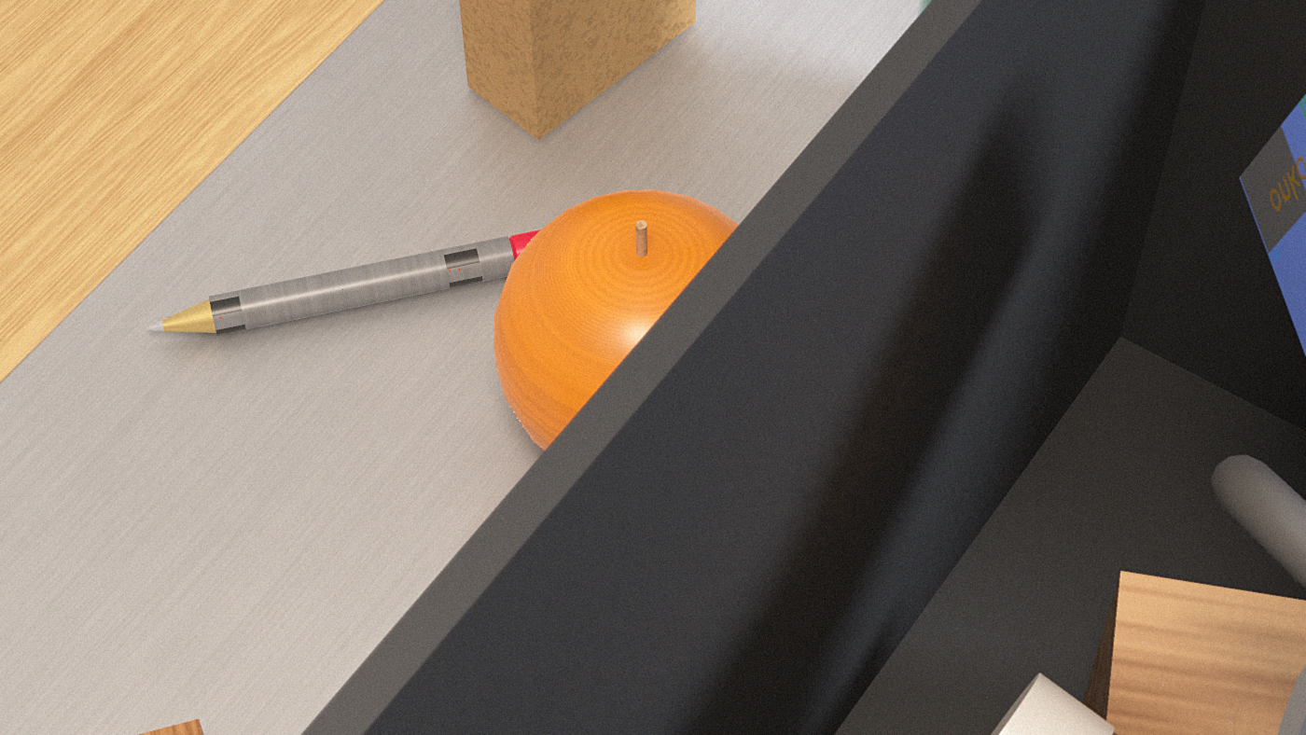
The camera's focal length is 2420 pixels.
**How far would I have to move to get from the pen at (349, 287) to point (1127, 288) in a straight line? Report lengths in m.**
about 0.194 m

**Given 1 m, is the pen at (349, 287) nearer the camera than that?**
yes

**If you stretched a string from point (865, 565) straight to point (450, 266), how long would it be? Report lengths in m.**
about 0.169 m

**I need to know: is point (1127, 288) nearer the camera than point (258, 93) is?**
yes

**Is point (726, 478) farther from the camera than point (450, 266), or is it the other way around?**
point (450, 266)

